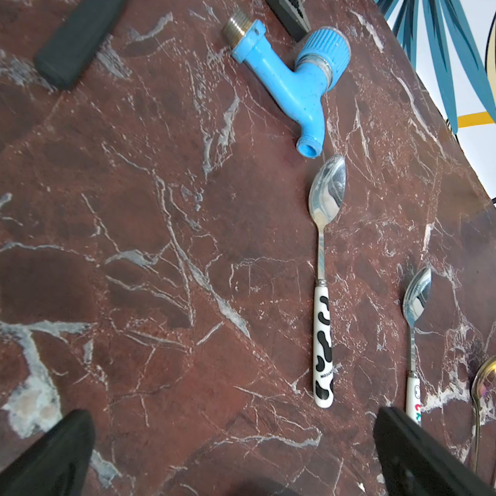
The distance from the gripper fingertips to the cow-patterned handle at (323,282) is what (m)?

~0.159 m

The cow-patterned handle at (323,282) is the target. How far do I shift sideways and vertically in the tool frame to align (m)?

right: 0.071 m; down: 0.039 m

